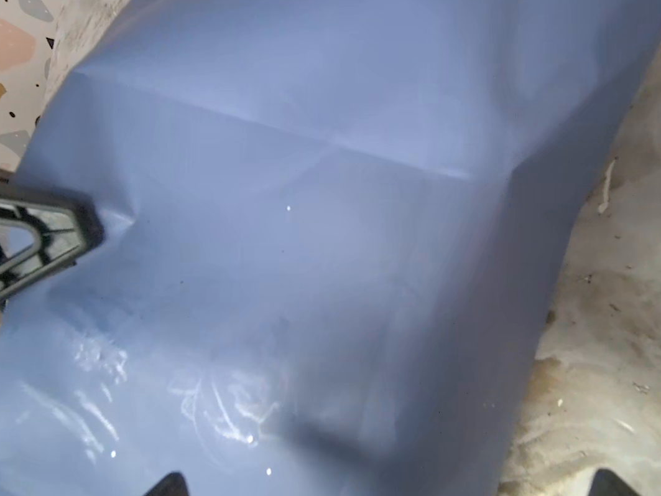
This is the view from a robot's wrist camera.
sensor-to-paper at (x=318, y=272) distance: 112 millimeters
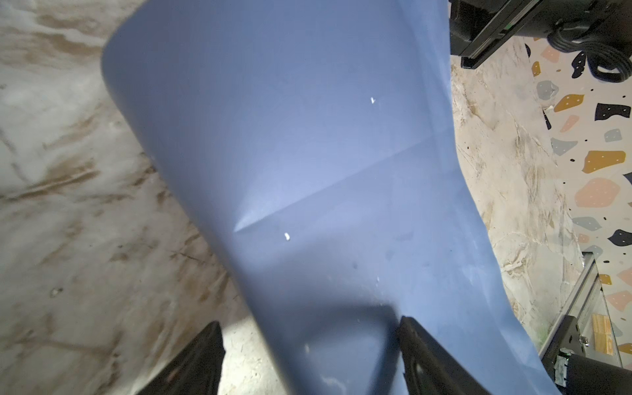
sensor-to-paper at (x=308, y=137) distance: 72 millimeters
